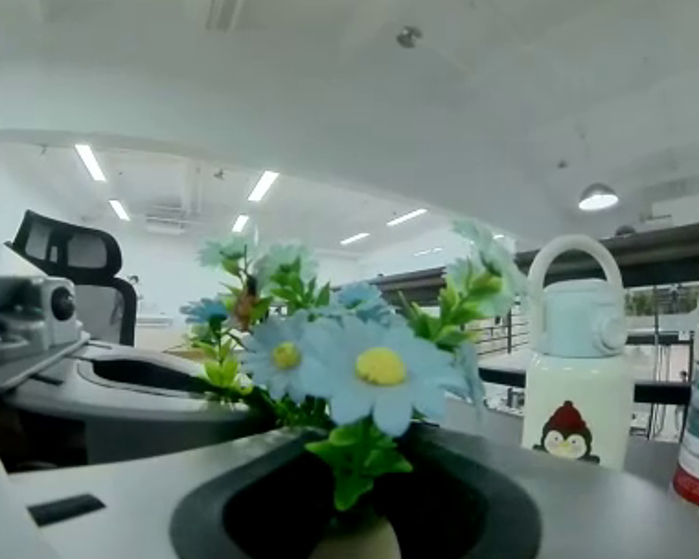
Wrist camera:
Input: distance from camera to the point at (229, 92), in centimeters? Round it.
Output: It's roughly 203 cm from the lens.
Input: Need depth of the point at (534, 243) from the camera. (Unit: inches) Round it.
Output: 180 in from the camera.
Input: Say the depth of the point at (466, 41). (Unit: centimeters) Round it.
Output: It's 222 cm away.
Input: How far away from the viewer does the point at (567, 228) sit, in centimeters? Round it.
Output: It's about 539 cm away.
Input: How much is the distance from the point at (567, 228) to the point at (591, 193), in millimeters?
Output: I'd say 3502 mm.
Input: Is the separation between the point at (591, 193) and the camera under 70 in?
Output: no
